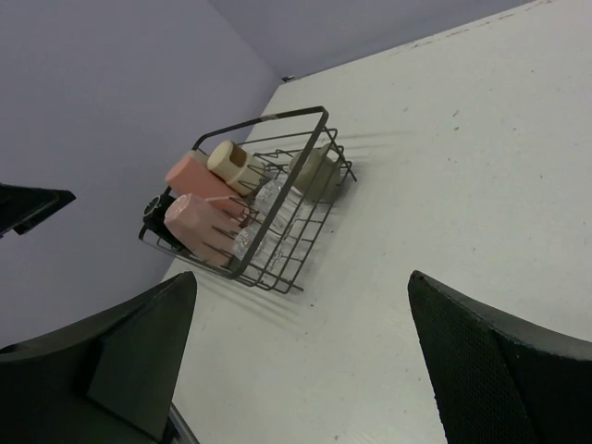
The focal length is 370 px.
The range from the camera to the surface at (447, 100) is 48.1 centimetres.
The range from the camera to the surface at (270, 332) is 48.2 centimetres.
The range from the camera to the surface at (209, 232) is 56.6 centimetres.
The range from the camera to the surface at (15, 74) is 64.9 centimetres.
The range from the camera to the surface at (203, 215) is 56.1 centimetres.
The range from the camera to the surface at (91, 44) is 71.2 centimetres.
